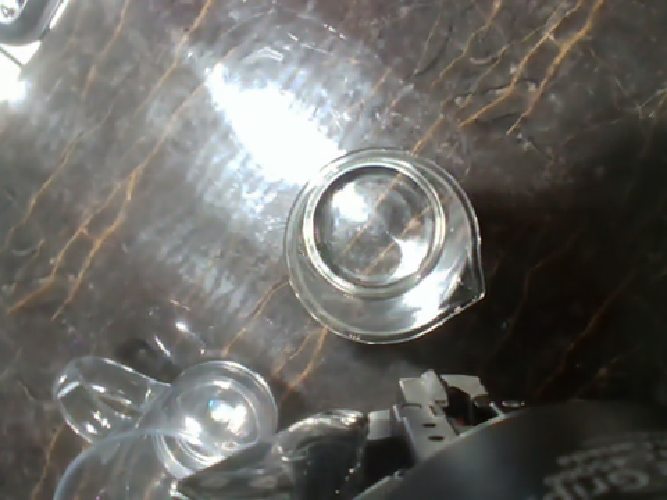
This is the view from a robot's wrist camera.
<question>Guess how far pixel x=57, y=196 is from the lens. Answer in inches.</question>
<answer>About 15.0 in.</answer>
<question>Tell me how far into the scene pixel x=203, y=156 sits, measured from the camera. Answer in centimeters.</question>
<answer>About 37.7 cm from the camera.</answer>
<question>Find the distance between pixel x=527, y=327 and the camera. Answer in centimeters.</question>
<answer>Its depth is about 38.4 cm.</answer>
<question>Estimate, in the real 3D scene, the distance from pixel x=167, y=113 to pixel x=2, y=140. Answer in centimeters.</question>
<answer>About 10.2 cm apart.</answer>
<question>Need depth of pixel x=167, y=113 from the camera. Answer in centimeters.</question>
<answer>Close to 37.5 cm.</answer>
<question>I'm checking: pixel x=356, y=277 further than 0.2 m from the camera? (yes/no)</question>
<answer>yes</answer>
